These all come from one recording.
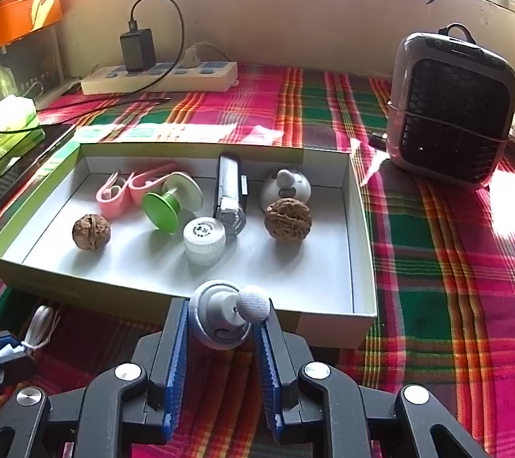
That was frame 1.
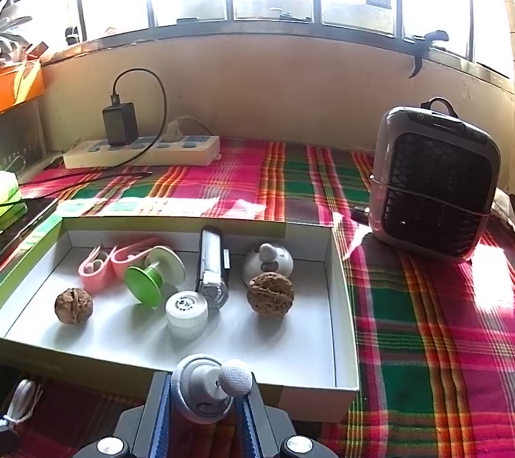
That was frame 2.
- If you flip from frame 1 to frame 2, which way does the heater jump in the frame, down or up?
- Down.
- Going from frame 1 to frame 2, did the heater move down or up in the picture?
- Down.
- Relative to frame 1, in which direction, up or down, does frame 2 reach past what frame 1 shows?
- Up.
